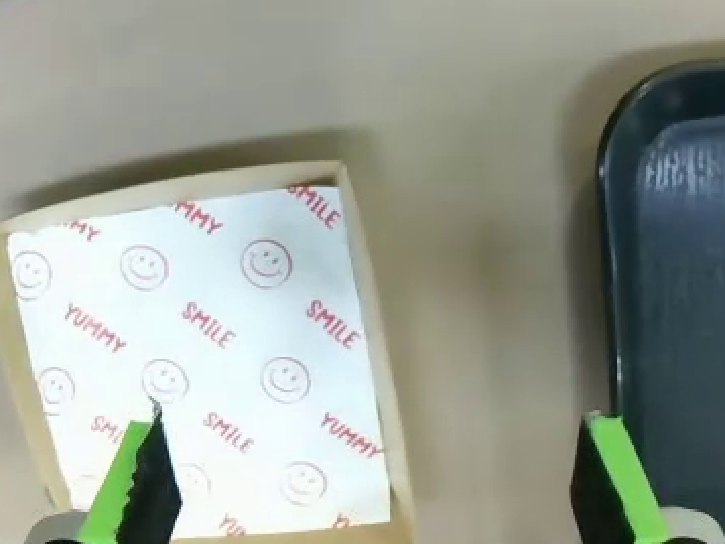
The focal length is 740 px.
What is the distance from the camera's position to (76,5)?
22.9 cm

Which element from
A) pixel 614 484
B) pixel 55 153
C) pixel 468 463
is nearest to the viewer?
pixel 614 484

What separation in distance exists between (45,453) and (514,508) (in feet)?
0.602

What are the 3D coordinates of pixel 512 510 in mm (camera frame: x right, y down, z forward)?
(59, 94, 275)

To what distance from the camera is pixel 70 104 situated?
0.240 metres

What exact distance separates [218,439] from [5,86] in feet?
0.504

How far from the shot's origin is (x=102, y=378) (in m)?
0.265

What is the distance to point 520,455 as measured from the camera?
0.878ft

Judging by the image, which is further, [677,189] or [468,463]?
[468,463]

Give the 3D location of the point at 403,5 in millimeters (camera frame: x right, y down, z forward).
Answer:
(13, -85, 224)

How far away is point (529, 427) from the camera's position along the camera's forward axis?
0.264m

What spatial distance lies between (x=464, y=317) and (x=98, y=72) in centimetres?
15.2

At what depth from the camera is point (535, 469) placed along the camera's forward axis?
0.883ft

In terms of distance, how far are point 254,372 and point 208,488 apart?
0.056m

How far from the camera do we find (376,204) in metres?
0.243

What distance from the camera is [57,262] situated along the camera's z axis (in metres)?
0.249

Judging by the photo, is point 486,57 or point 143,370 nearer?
point 486,57

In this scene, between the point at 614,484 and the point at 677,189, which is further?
the point at 677,189

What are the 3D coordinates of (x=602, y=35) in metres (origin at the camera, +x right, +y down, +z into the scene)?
(0.078, -0.076, 0.222)

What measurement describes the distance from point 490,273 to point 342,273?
5.0 centimetres

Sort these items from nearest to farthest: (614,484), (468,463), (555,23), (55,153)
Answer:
1. (614,484)
2. (555,23)
3. (55,153)
4. (468,463)

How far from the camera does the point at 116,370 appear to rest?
0.868 ft

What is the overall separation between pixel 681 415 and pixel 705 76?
0.410 feet
